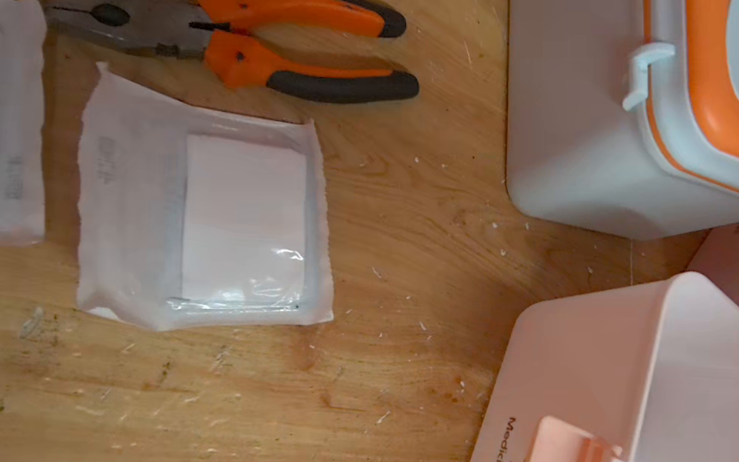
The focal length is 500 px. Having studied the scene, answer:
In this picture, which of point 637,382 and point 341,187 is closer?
point 637,382

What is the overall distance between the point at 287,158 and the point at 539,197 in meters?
0.147

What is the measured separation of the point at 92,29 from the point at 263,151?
0.245ft

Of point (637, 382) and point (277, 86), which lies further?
point (277, 86)

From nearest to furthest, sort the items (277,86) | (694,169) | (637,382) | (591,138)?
(637,382), (694,169), (591,138), (277,86)

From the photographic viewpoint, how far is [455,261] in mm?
307

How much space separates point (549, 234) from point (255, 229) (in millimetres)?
191

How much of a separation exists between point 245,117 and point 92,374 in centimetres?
12.9

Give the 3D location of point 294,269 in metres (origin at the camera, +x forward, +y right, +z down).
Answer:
(0.267, -0.034, 0.019)

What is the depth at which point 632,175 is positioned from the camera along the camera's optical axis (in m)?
0.235

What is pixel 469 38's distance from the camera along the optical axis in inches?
13.48

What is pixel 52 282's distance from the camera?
24.3 centimetres

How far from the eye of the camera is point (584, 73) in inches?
10.25

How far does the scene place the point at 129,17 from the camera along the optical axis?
26.0cm

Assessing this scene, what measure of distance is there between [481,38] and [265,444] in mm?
269

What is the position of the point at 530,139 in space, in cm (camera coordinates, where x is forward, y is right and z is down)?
(30.5, 10.1, -5.4)

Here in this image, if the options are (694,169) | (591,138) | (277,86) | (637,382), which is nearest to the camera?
(637,382)

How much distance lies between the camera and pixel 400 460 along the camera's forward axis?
27.1 centimetres

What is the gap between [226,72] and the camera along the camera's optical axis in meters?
0.269

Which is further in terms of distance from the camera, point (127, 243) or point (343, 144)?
point (343, 144)

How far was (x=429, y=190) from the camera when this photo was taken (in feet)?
1.018

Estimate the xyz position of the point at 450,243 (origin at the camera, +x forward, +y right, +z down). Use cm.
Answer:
(30.8, 5.2, 0.7)

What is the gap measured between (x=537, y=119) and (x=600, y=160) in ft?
0.212
